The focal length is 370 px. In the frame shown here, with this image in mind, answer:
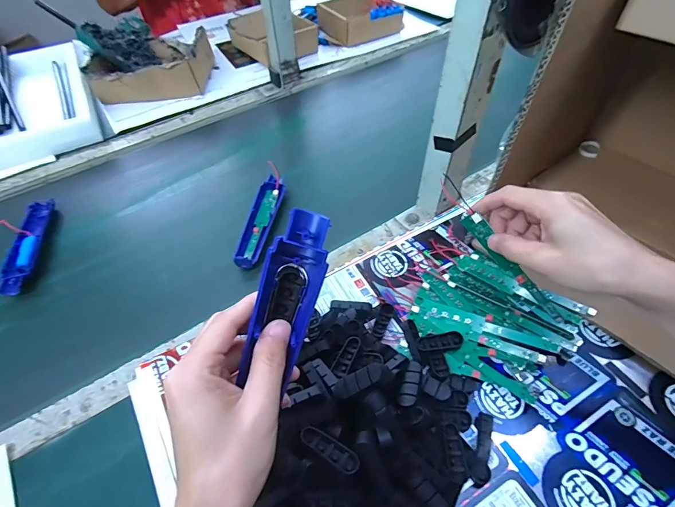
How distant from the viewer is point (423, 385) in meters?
0.362

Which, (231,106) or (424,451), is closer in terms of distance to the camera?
(424,451)

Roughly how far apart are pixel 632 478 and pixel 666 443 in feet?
0.170

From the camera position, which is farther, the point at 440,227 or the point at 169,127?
the point at 169,127

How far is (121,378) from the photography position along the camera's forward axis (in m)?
0.405

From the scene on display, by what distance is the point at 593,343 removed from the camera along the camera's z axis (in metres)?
0.397

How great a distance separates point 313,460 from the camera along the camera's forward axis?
0.902 ft

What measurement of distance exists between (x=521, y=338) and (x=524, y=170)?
0.253 metres

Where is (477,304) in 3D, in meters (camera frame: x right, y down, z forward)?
(0.157, 0.058, 0.416)

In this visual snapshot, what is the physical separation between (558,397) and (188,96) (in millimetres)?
790

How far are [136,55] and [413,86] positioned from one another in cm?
56.9

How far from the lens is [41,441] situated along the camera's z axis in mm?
376

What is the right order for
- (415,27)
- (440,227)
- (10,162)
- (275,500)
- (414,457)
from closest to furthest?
(275,500) < (414,457) < (440,227) < (10,162) < (415,27)

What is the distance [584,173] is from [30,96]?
1025 millimetres

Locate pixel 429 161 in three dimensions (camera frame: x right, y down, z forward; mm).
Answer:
(119, -119, 477)

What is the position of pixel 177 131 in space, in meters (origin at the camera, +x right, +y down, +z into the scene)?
(-0.304, -0.233, 0.705)

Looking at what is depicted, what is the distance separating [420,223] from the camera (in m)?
0.519

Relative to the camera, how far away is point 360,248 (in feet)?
1.657

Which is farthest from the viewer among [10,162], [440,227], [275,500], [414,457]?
[10,162]

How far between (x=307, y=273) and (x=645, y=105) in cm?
61.6

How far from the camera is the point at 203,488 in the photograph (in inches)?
7.85

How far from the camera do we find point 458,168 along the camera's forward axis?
471 mm

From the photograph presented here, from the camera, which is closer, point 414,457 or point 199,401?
point 199,401
